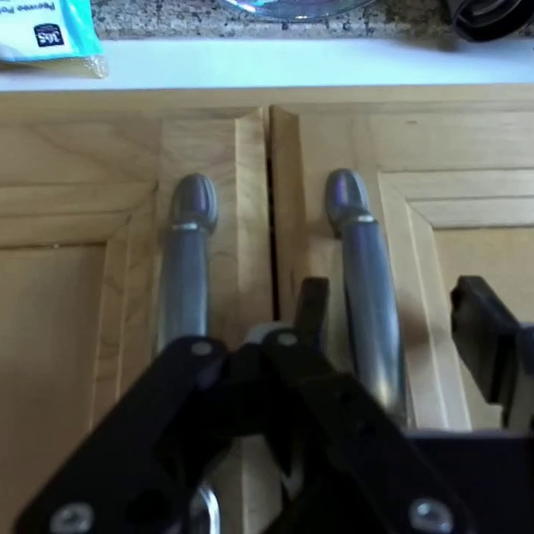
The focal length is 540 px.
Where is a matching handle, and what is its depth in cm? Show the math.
Pixel: (367, 273)
Edges: (347, 301), (393, 293)
Apparent size = sqrt((393 - 347)^2 + (301 - 293)^2) = 47 px
Real size ≈ 1.3 cm
Distance from the camera = focal length * real size / apparent size = 540 * 1.3 / 47 = 14.9 cm
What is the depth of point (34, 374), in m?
0.17
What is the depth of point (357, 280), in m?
0.16
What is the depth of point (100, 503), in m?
0.08
